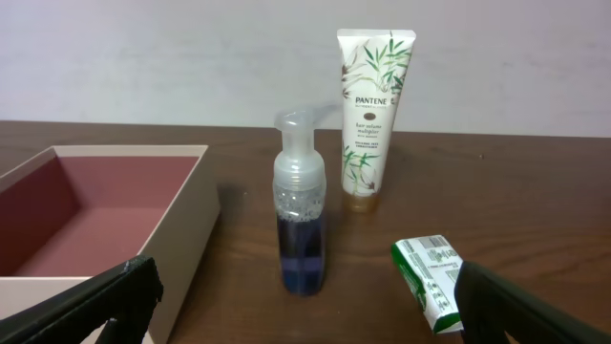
> If this photo were cut into a left photo and a right photo, which one, left or right, would the soap box at pixel (431, 281) mostly fit into?
right
> Which way does the soap box at pixel (431, 281) travel if it's shoved outward, away from the photo's middle, right or left?
right
